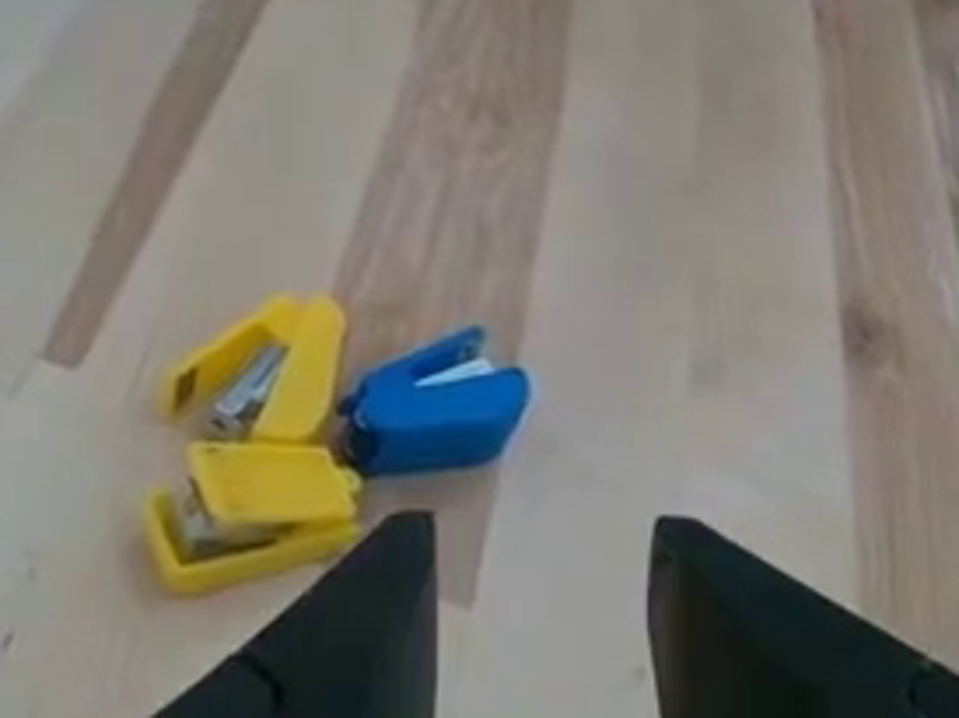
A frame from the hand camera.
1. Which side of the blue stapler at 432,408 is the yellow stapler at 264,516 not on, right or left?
right
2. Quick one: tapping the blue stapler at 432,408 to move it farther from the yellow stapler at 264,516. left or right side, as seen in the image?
left
